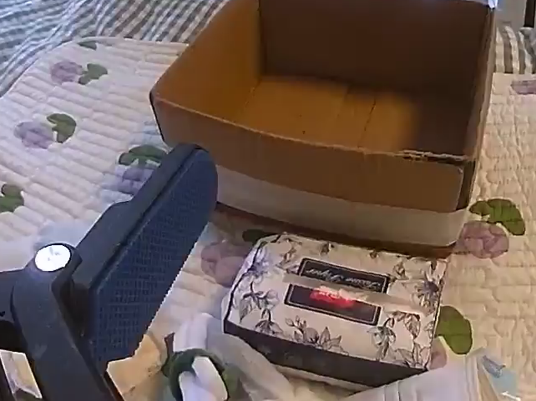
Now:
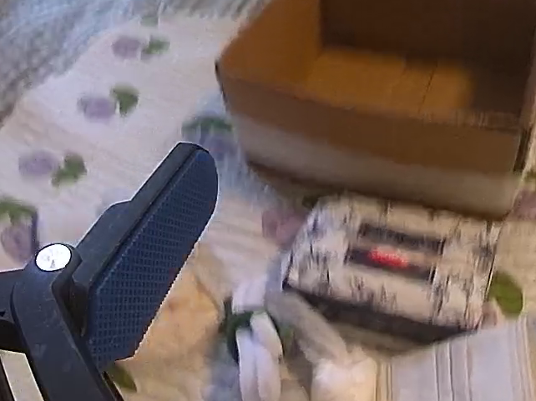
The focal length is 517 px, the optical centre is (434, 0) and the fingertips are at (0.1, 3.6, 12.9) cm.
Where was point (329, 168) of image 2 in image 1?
[268, 203]
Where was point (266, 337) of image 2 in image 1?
[209, 380]
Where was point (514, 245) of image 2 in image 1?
[461, 280]
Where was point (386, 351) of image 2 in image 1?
[334, 393]
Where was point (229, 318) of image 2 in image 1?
[171, 360]
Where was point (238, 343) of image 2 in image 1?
[181, 386]
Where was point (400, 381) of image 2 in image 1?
out of view
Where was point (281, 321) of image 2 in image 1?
[224, 363]
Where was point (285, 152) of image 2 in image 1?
[223, 186]
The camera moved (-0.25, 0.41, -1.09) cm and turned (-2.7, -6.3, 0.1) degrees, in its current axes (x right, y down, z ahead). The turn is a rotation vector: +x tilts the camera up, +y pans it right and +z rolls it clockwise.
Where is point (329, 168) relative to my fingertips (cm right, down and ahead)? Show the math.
Match in image 1: (268, 203)
Lens distortion: too large to triangulate
Depth by eye ≈ 34.5 cm
Right of the camera ≈ -7.4 cm
Down from the camera ≈ 11.8 cm
Offset = (right, down, depth) - fingertips = (-7.4, 11.8, 34.5) - (0.1, 3.6, 12.9) = (-7.5, 8.2, 21.6) cm
Between the fingers? no
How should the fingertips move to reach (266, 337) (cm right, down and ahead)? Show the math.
Match in image 1: (209, 380)
Lens distortion: too large to triangulate
Depth by eye ≈ 21.0 cm
Right of the camera ≈ -8.5 cm
Down from the camera ≈ 17.0 cm
Offset = (right, down, depth) - fingertips = (-8.5, 17.0, 21.0) - (0.1, 3.6, 12.9) = (-8.6, 13.4, 8.1) cm
Between the fingers? no
